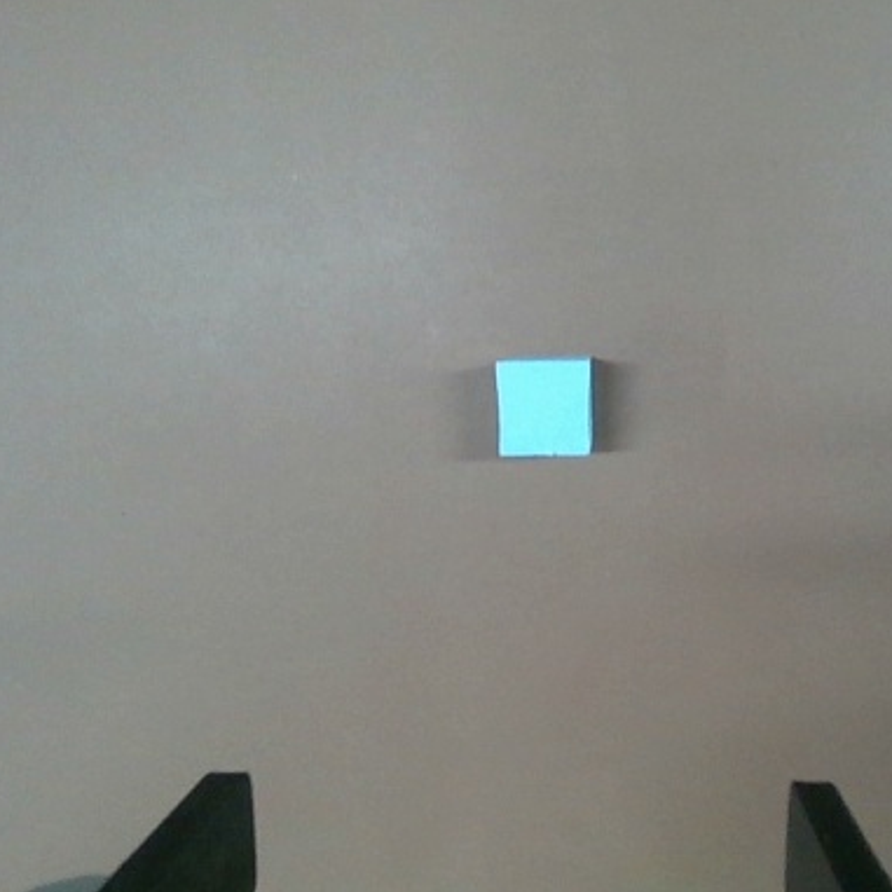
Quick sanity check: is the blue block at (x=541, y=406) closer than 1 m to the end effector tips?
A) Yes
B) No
A)
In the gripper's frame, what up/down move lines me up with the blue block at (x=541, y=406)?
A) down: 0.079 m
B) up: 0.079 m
B)
